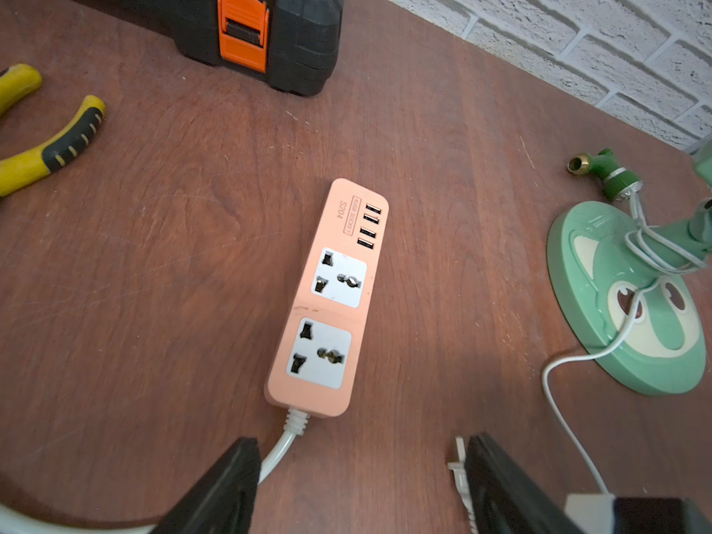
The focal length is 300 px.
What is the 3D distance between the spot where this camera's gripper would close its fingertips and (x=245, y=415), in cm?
11.4

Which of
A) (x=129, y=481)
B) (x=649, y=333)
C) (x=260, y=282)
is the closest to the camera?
(x=129, y=481)

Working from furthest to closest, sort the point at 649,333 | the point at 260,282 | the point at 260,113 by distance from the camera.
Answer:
the point at 649,333, the point at 260,113, the point at 260,282

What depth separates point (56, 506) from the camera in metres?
0.143

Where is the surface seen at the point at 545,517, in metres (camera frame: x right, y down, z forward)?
(0.040, 0.050, 0.061)

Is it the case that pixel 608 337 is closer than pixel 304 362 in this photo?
No

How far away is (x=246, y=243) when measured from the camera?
0.219 meters

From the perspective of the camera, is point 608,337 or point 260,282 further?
point 608,337

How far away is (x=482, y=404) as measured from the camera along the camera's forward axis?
23.0cm

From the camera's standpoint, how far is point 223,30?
0.238 metres

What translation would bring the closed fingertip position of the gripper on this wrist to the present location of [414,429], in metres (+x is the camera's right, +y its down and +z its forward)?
(0.038, 0.055, 0.112)

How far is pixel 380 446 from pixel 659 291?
1.156ft

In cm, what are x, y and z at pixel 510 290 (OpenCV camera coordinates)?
(15.0, 2.2, 28.4)

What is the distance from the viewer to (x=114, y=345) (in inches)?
6.78

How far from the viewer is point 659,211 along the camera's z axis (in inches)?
17.60

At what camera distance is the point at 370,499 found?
0.600 ft

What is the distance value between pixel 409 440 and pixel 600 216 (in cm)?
33.6

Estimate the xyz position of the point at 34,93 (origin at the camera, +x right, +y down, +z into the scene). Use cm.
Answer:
(-21.6, -11.0, 21.1)

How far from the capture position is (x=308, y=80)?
0.887ft

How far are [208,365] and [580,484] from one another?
0.295 m

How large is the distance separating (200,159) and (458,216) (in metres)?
0.232

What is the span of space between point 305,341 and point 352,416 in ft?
0.203

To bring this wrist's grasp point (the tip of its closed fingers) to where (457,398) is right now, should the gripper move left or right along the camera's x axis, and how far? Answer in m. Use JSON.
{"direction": "right", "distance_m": 0.075}

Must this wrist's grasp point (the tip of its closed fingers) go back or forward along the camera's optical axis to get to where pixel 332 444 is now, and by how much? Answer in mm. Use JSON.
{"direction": "forward", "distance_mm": 94}

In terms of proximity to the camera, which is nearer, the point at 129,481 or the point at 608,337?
the point at 129,481

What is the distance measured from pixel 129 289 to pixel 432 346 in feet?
0.684

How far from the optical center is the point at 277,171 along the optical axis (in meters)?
0.249
